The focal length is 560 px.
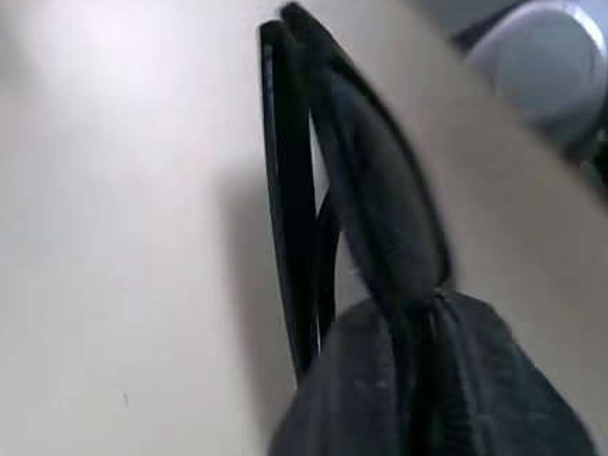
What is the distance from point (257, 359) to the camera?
116 mm

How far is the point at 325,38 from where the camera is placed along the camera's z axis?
0.119 m

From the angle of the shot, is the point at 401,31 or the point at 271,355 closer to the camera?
the point at 271,355

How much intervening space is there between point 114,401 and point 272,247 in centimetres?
4.6

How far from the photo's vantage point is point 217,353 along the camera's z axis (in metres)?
0.117

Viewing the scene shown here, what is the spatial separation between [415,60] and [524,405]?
0.362 ft

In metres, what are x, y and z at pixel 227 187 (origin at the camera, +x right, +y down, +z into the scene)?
(-0.018, -0.009, 0.134)

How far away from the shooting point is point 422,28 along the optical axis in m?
0.156

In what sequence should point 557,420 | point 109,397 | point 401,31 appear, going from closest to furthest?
point 557,420
point 109,397
point 401,31

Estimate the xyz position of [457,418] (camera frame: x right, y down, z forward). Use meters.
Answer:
(0.018, 0.022, 0.061)

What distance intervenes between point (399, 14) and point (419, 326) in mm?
109

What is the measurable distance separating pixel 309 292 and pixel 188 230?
0.108 ft

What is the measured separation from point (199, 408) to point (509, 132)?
0.100 meters

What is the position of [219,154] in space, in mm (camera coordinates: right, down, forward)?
(-21, -18, 138)

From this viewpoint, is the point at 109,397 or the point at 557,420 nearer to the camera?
the point at 557,420

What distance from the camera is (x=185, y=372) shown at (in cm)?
11.6

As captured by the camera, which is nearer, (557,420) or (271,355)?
(557,420)

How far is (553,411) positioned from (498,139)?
0.295 feet

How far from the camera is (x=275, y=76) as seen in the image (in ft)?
0.403

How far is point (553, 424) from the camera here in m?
0.061

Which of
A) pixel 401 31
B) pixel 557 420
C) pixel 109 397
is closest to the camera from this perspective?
pixel 557 420

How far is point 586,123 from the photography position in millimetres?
290

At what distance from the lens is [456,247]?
0.125 m
